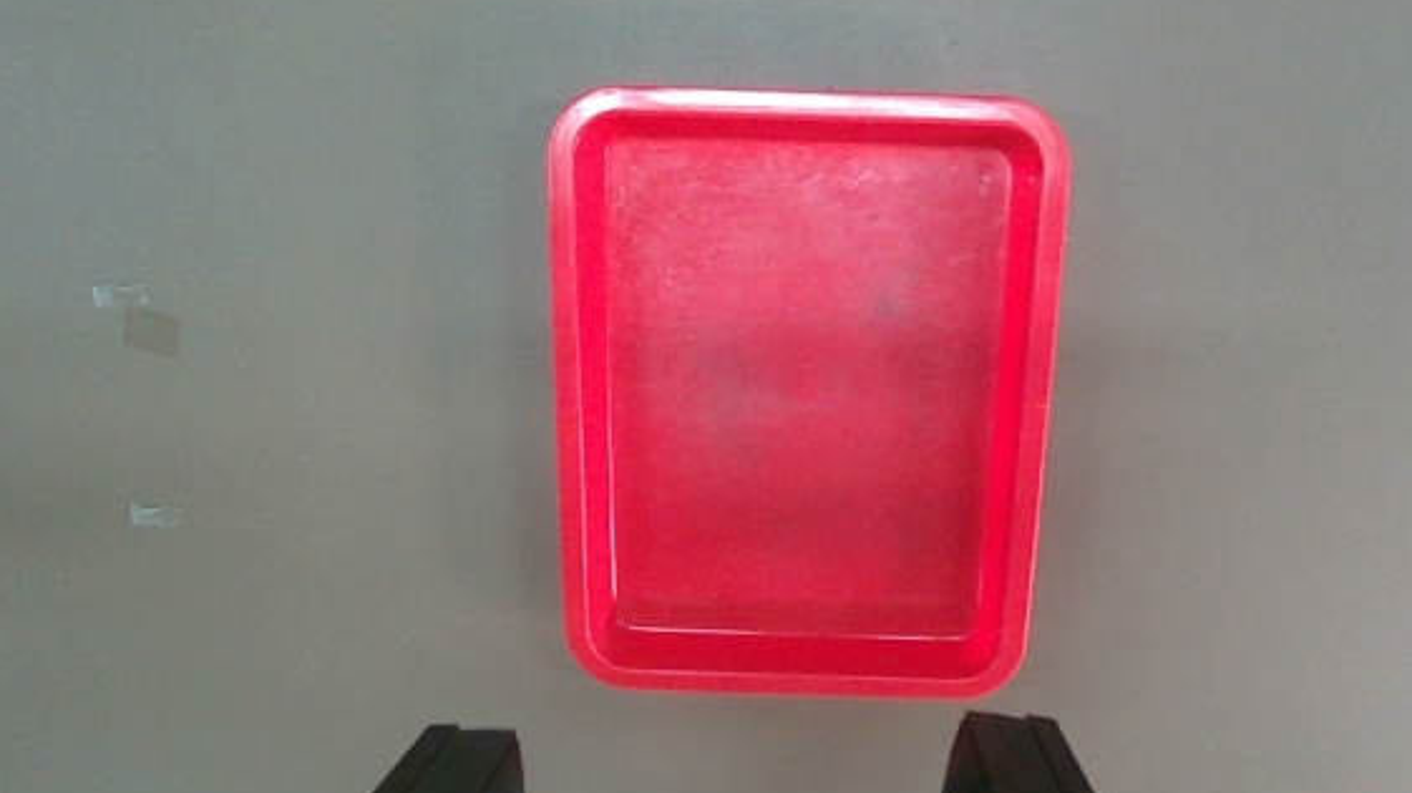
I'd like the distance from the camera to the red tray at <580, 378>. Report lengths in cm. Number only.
52.6
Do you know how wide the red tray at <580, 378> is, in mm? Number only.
265
